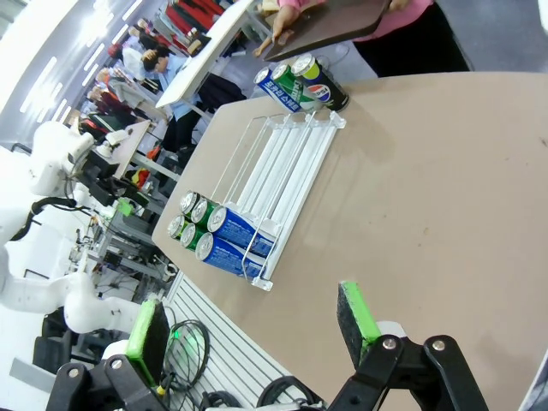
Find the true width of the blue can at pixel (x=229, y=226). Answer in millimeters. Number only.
48

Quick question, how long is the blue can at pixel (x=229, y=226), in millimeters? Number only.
132

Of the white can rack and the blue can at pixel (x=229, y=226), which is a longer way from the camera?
white can rack

